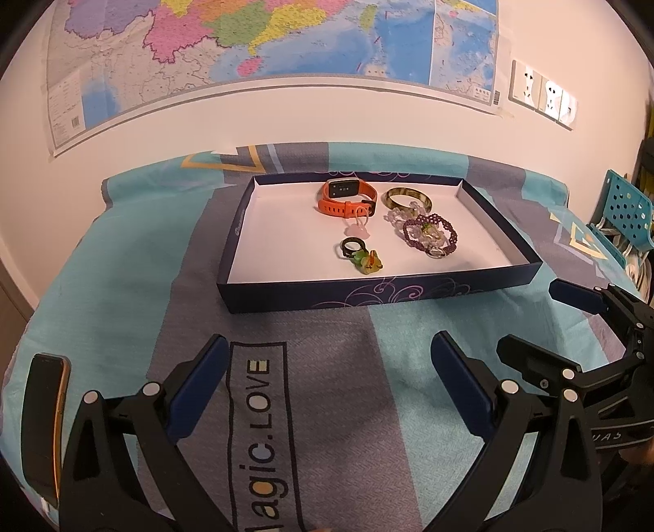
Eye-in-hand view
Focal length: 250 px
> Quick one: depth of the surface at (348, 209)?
266 millimeters
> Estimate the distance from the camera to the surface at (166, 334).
159 millimeters
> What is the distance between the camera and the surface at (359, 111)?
335 millimeters
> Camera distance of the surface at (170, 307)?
178 millimeters
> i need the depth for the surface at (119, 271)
205 millimeters
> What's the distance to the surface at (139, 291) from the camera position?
188 millimeters
